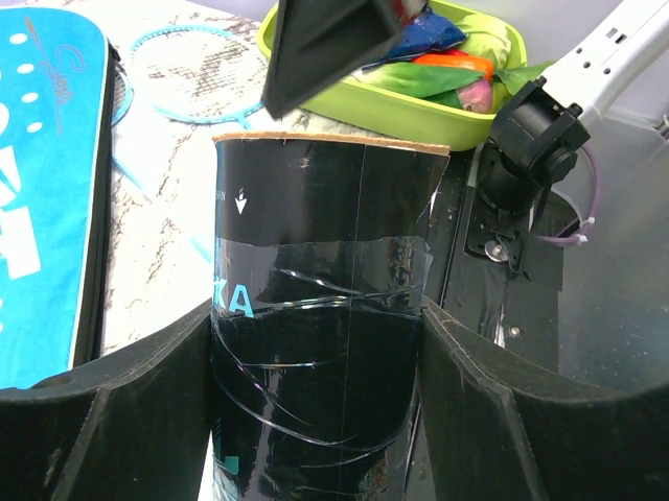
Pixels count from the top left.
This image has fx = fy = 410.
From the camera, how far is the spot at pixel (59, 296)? about 36.3 centimeters
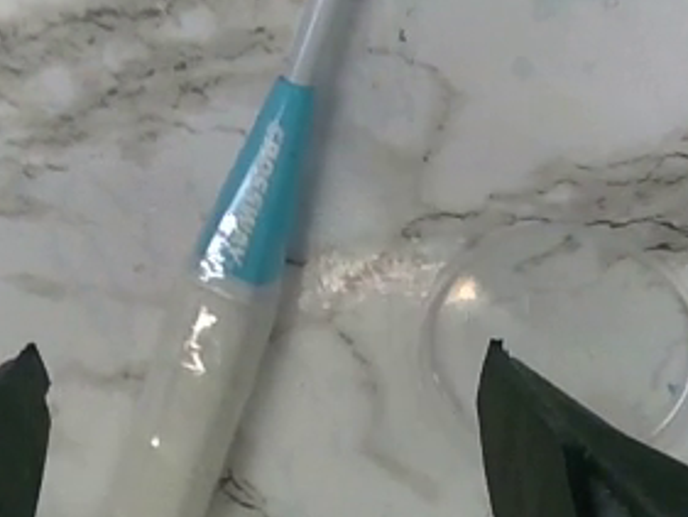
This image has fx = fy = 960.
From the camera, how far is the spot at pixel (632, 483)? about 9.5 centimeters
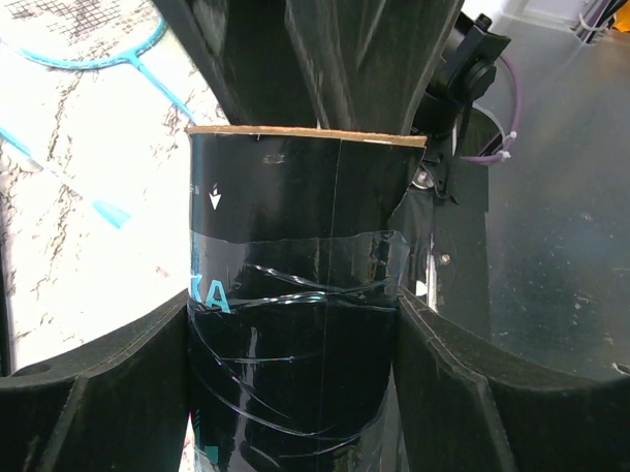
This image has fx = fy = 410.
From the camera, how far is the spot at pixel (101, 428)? about 7.2 centimeters
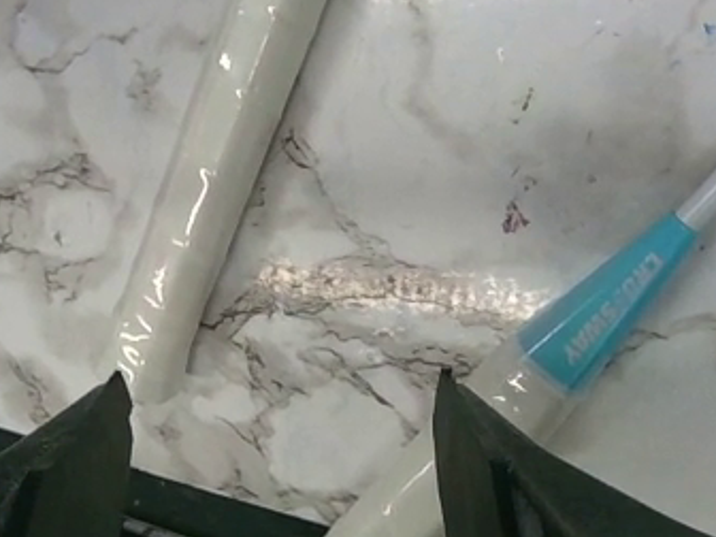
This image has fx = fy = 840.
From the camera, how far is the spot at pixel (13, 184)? about 31.2 centimeters
